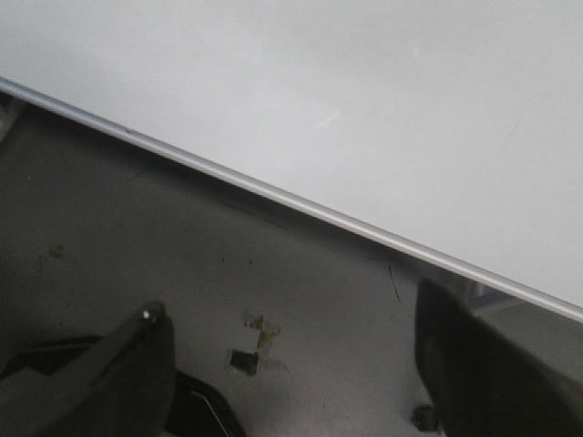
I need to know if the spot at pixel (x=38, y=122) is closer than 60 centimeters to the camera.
Nope.

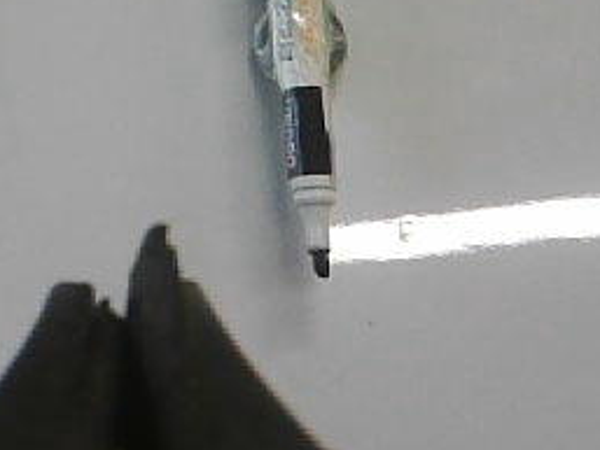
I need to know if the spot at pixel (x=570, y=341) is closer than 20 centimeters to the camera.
Nope.

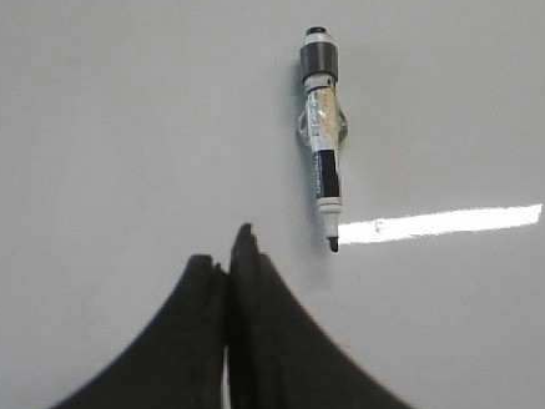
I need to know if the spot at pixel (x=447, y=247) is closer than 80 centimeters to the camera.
Yep.

